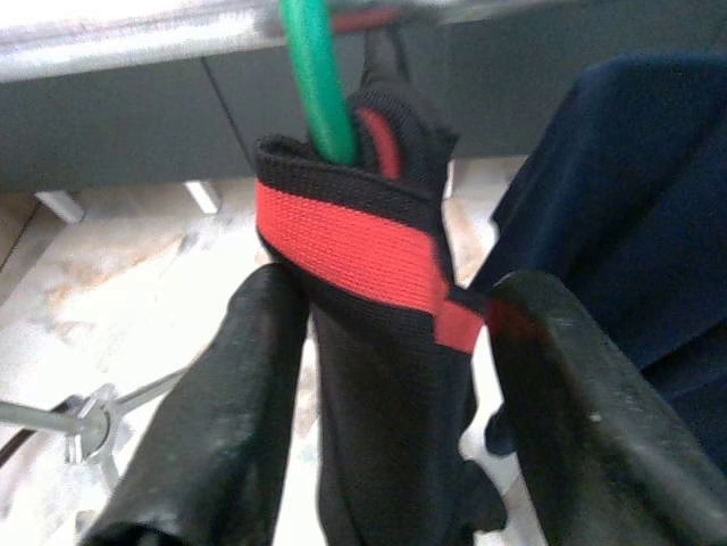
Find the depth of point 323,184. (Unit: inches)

2.8

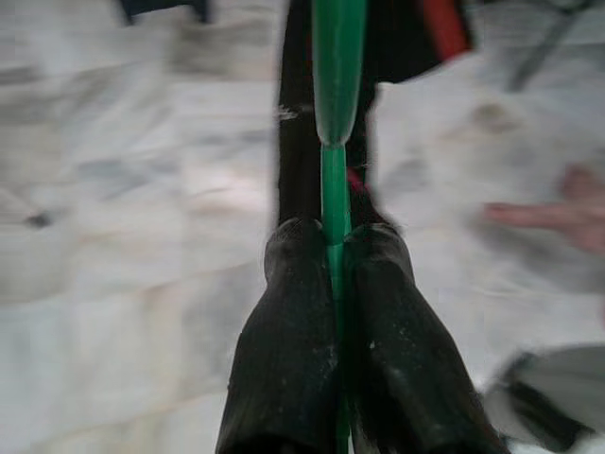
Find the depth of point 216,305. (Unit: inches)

31.8

